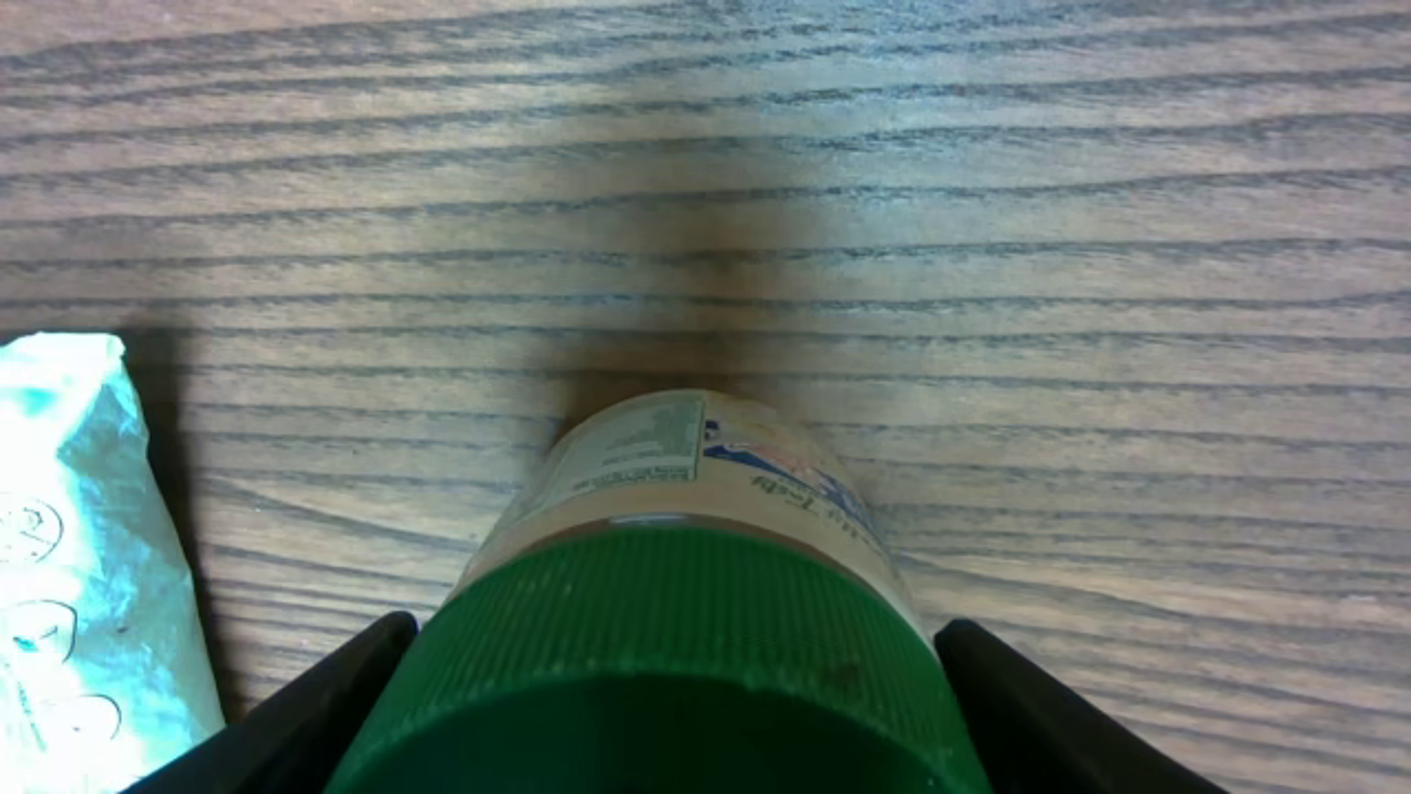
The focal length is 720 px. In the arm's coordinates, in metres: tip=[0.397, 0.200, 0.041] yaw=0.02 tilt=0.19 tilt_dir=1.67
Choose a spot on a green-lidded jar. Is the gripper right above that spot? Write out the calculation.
Green-lidded jar: at (673, 647)
Going straight down, the gripper lands at: (703, 514)
Offset right in the picture ≈ -0.002 m
Offset up in the picture ≈ 0.020 m, after correcting for the viewing angle (in raw pixels, the point is below the landing spot)
Picture right, in the arm's axes = (cos(yaw), sin(yaw)) = (cos(0.02), sin(0.02)) = (1.000, 0.020)
Picture up, in the arm's axes = (-sin(yaw), cos(yaw)) = (-0.020, 1.000)
Move = offset right * picture right + offset up * picture up = -0.002 * (1.000, 0.020) + 0.020 * (-0.020, 1.000) = (-0.002, 0.020) m
Target = tip + move = (0.397, 0.200) + (-0.002, 0.020) = (0.395, 0.220) m
Length of the move = sqrt((-0.002)^2 + 0.020^2) = 0.02010 m
Lined up (within 0.02 m)? 0.02010 >= 0.02, so no
